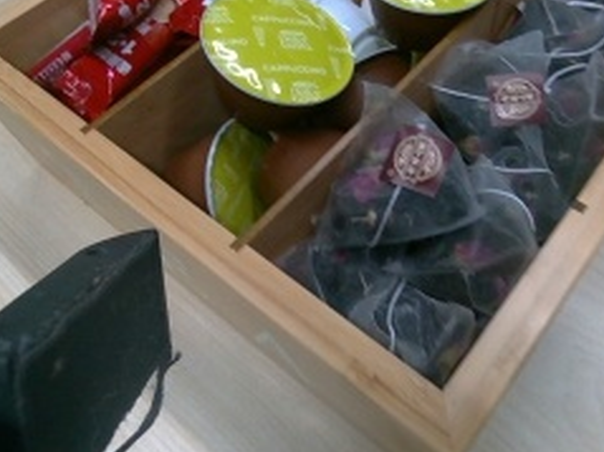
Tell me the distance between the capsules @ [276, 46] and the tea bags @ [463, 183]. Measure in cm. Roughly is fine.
8

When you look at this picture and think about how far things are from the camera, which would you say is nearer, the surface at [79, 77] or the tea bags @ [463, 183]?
tea bags @ [463, 183]

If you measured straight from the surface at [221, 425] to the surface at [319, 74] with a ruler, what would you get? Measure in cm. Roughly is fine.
13

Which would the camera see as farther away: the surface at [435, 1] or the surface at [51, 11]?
surface at [51, 11]

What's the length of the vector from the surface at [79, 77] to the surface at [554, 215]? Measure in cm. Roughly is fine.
19

